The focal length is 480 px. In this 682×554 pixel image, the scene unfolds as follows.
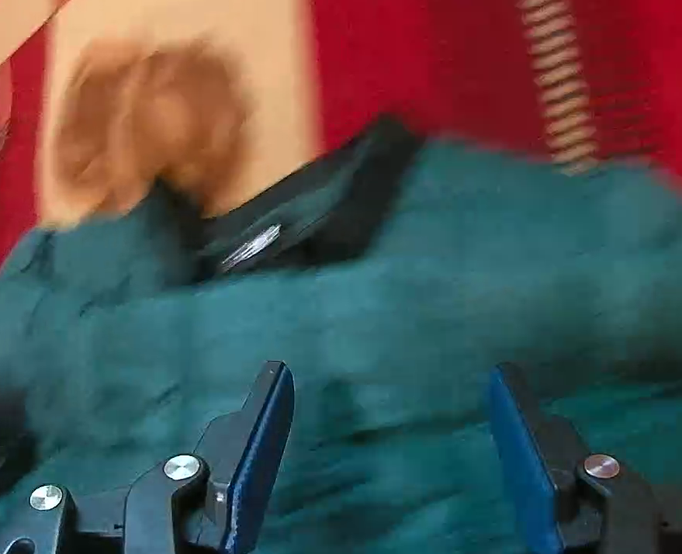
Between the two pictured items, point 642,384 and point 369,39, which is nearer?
point 642,384

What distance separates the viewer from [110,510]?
0.072 meters

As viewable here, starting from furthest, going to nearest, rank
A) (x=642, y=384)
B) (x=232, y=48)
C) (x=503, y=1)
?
(x=232, y=48) → (x=503, y=1) → (x=642, y=384)

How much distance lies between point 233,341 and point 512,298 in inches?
3.98

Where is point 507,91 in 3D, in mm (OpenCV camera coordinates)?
(89, -100, 234)

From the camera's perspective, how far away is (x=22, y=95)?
0.377m

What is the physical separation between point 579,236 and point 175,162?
0.846ft

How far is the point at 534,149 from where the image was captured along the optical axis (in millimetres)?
235

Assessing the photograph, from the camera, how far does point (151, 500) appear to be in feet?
0.232

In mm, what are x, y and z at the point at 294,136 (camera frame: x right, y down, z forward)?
(-29, -84, 278)

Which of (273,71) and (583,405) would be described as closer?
(583,405)

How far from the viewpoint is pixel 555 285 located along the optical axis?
15.6cm

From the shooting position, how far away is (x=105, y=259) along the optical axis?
0.829ft

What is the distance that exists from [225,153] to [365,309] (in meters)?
0.179

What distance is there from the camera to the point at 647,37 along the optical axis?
0.196 meters

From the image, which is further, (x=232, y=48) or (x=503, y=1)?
(x=232, y=48)

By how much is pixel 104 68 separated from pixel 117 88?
26 mm

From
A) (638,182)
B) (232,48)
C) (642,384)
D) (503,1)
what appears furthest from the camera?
(232,48)

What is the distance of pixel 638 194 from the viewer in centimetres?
17.2

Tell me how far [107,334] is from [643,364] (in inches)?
8.33

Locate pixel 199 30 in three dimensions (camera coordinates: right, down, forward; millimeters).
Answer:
(-100, -165, 286)

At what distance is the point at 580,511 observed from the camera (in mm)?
67
